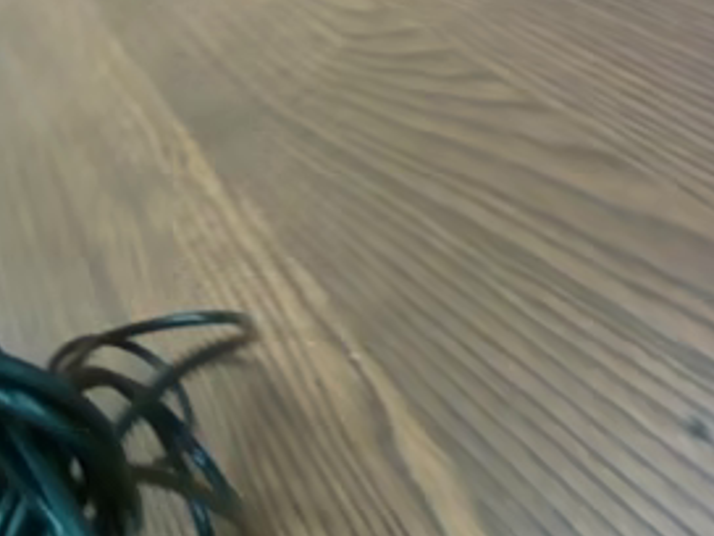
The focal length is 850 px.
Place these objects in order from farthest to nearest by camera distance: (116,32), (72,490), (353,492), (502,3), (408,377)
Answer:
(116,32) > (502,3) > (408,377) > (353,492) > (72,490)

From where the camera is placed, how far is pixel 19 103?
53.6cm

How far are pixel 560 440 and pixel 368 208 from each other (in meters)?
0.133

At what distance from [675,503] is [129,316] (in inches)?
8.59

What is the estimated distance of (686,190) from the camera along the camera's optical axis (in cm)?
32.7

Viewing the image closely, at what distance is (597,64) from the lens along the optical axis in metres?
0.388

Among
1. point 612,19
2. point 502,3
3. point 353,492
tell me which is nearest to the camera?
point 353,492

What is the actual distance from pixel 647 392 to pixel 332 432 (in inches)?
3.80

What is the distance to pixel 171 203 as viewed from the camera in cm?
41.0

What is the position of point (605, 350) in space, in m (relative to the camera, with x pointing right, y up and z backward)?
(0.075, -0.026, -0.290)

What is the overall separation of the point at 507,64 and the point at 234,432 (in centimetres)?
21.0

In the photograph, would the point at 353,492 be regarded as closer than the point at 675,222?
Yes

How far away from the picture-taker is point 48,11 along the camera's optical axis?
2.039ft

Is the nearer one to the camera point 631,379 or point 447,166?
point 631,379

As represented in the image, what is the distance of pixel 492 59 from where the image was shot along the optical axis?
41.1 cm

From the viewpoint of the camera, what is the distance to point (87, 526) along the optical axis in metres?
0.136

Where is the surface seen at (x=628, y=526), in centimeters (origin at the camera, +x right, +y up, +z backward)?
(7.2, -7.1, -24.9)

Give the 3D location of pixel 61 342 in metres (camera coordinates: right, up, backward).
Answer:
(-0.131, -0.033, -0.363)

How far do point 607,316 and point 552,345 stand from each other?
0.065ft

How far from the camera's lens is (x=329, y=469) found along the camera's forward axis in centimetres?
28.5

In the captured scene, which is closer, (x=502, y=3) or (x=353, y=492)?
(x=353, y=492)

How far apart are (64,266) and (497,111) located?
0.689ft

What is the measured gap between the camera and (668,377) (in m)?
0.278
